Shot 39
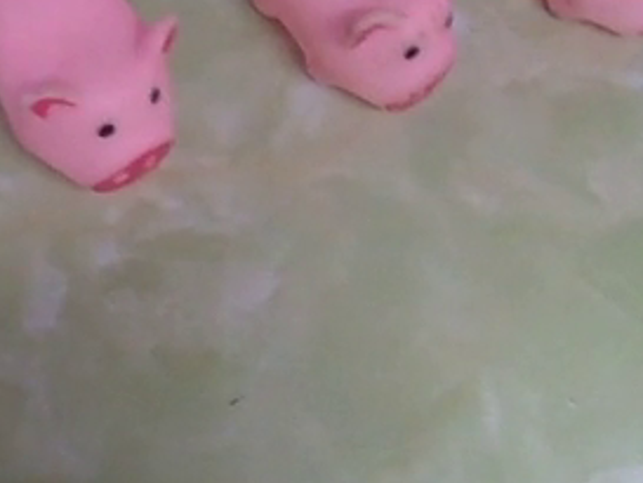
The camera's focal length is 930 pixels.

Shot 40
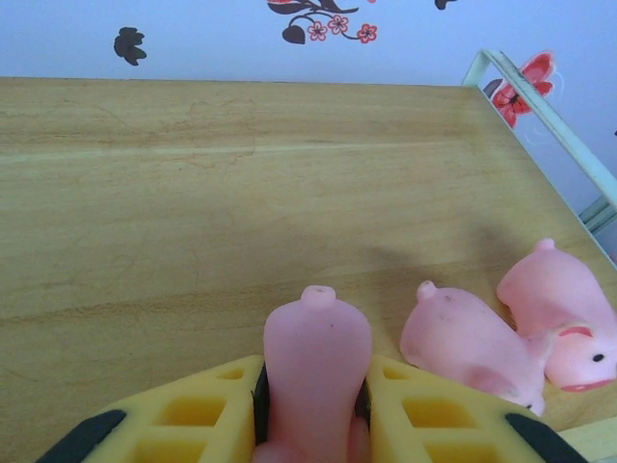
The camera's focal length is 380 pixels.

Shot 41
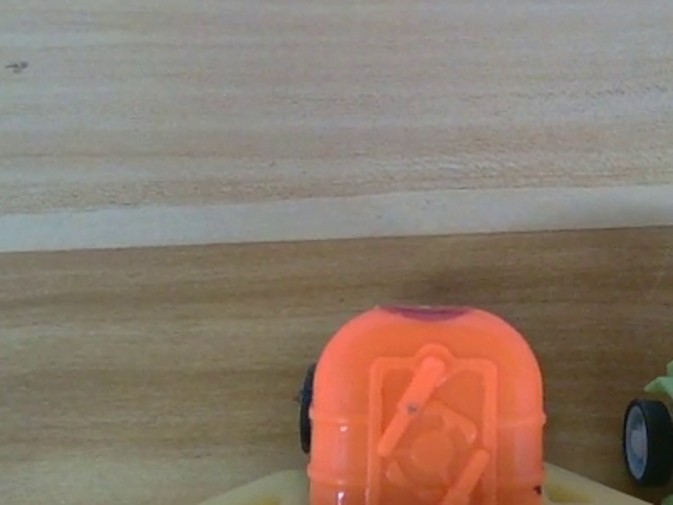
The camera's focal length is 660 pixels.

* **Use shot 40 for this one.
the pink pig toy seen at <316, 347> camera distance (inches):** 3.2
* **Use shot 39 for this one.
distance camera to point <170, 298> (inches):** 6.9
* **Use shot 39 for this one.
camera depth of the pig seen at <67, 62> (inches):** 6.1
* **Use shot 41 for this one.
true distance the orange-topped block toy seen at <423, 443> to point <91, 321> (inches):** 3.2
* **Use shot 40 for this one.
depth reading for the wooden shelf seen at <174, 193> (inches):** 6.0
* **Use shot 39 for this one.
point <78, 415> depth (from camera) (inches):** 6.5
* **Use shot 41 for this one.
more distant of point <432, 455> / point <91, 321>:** point <91, 321>
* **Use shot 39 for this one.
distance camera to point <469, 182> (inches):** 7.9
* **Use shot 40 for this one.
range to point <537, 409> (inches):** 4.1
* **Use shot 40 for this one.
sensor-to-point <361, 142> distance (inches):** 7.5
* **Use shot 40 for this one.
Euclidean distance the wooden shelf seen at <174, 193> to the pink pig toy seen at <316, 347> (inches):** 3.9
